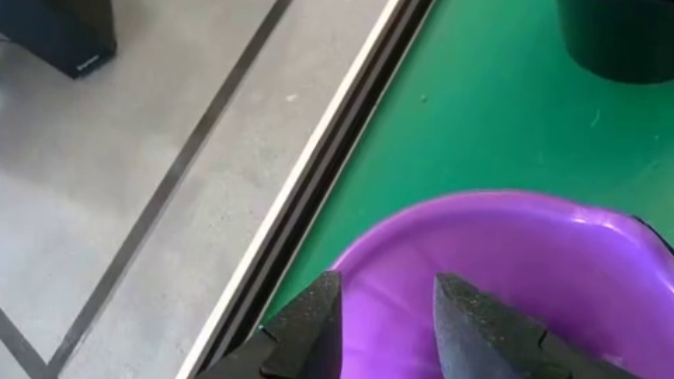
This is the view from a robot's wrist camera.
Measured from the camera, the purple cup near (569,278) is 0.7 ft away.
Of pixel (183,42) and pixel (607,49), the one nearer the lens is pixel (607,49).
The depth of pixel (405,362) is 0.9 ft.
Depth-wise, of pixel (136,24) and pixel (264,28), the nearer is pixel (264,28).
